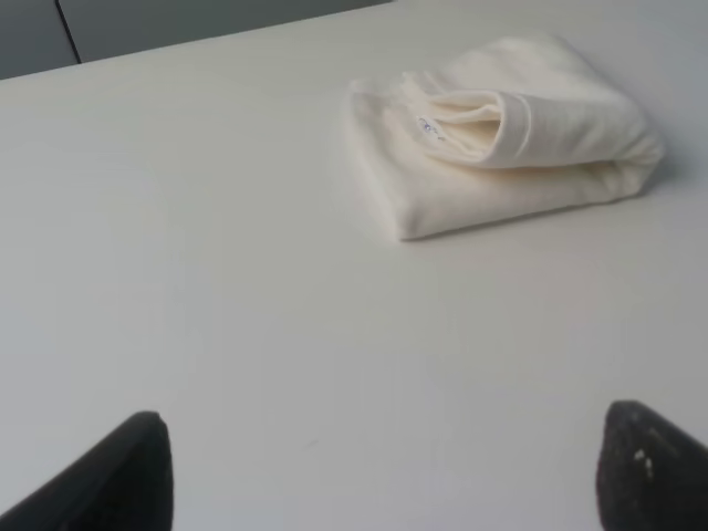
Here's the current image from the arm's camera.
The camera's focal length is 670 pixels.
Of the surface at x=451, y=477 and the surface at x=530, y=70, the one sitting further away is the surface at x=530, y=70.
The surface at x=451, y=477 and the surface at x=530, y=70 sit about 34.1 cm from each other.
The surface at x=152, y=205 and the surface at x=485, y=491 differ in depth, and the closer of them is the surface at x=485, y=491.
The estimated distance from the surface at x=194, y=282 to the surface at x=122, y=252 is 6.2 cm.
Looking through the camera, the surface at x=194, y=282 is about 46.9 cm away.
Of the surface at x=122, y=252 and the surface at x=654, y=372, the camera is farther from the surface at x=122, y=252.
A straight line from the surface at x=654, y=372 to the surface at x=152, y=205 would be 37.2 cm long.
